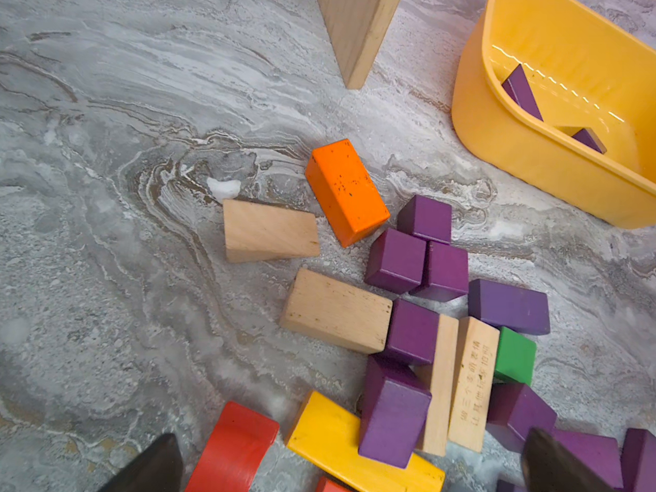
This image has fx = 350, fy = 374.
Report the depth difference of the point at column 606, row 258 with respect to the point at column 1, row 156. In inches, please. Roughly is fine. Leave out the unit.

4

I'd like the distance from the camera to the point at column 62, row 175. In inches, please. Roughly is fine. Leave out the unit.

8

Which is more close to camera, the point at column 197, row 195 or the point at column 57, row 455?

point at column 57, row 455

Which is nearer to us in this shot, the point at column 446, row 333 or the point at column 510, row 220?

point at column 446, row 333

